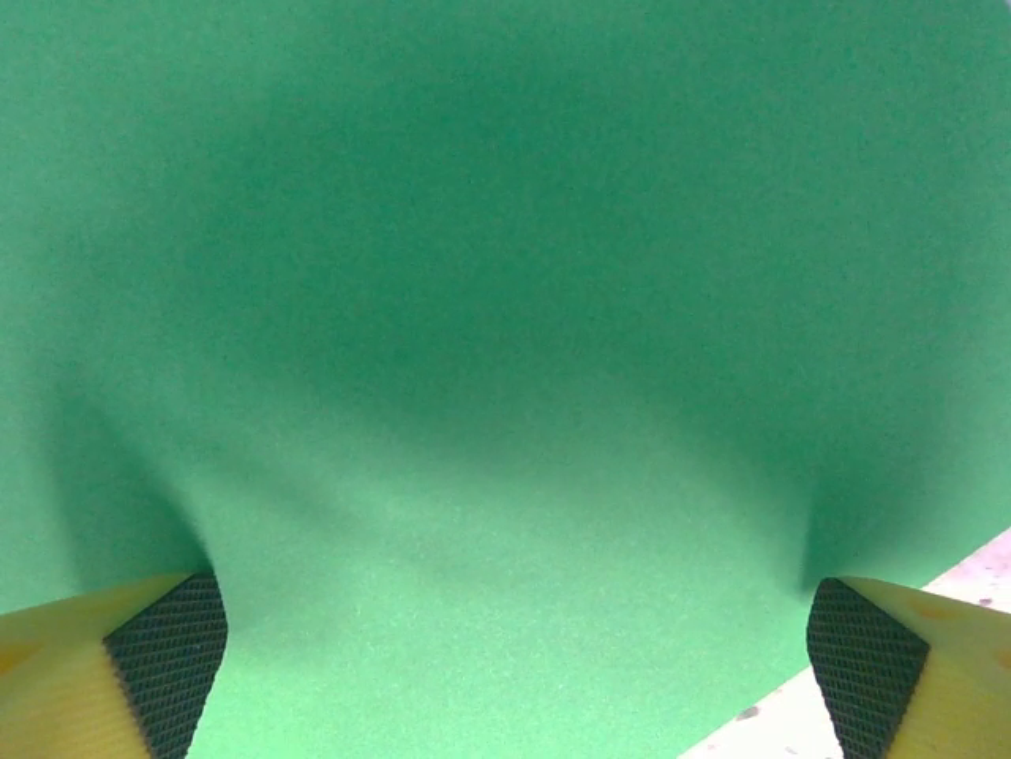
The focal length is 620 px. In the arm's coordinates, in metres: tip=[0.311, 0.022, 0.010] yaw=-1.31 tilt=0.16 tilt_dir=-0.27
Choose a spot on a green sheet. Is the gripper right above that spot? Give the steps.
Green sheet: pixel (528, 336)
Going straight down, the gripper lands at: (513, 603)
Error right in the image ≈ 0.002 m
Error up in the image ≈ 0.042 m
Image right, in the arm's axes = (cos(yaw), sin(yaw)) = (cos(-1.31), sin(-1.31)) = (0.258, -0.966)
Image up, in the arm's axes = (-sin(yaw), cos(yaw)) = (0.966, 0.258)
Move = error right × image right + error up × image up = 0.002 × (0.258, -0.966) + 0.042 × (0.966, 0.258) = (0.041, 0.009) m
Target = tip + move = (0.311, 0.022) + (0.041, 0.009) = (0.352, 0.031) m
Distance to move = √(0.041² + 0.009²) = 0.042 m
Lined up (within 0.02 m)? 0.042 ≥ 0.02, so no
